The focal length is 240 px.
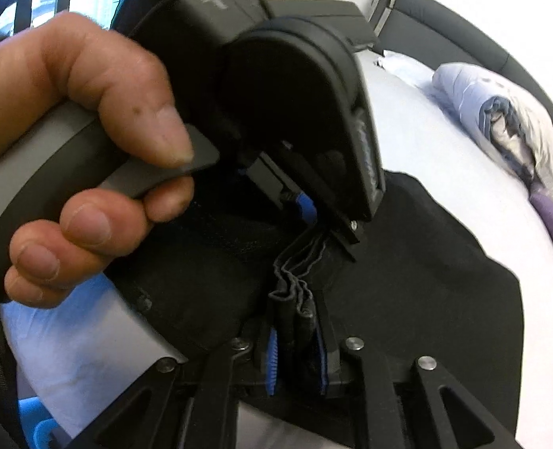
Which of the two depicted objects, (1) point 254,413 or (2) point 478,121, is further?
(2) point 478,121

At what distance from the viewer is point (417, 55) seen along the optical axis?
4.361ft

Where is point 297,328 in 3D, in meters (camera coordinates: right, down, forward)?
(0.008, 0.042, 0.093)

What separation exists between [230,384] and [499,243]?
0.478m

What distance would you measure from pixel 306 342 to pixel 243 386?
3.8 cm

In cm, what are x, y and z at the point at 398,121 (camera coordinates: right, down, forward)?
(26.9, -23.6, 47.0)

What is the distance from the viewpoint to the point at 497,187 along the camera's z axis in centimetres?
49.3

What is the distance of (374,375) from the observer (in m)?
0.059

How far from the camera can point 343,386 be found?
63mm

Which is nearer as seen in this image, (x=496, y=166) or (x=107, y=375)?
(x=107, y=375)

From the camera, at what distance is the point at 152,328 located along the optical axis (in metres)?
0.129

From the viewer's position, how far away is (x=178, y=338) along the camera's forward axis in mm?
126

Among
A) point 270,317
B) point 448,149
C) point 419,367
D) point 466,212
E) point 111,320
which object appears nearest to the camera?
point 419,367

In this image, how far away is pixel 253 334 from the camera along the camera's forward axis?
8.8cm

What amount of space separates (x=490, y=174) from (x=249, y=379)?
2.766ft

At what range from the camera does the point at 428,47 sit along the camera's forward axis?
1.242m

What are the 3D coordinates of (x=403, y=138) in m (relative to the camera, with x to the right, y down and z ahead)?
(0.245, -0.173, 0.413)

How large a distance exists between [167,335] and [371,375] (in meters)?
0.118

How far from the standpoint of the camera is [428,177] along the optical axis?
1.113ft

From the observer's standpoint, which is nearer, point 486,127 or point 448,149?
point 448,149

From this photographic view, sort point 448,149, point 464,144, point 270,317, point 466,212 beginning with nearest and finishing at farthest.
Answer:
point 270,317 < point 466,212 < point 448,149 < point 464,144

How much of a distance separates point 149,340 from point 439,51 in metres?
2.226

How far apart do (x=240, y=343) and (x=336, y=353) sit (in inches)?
1.35
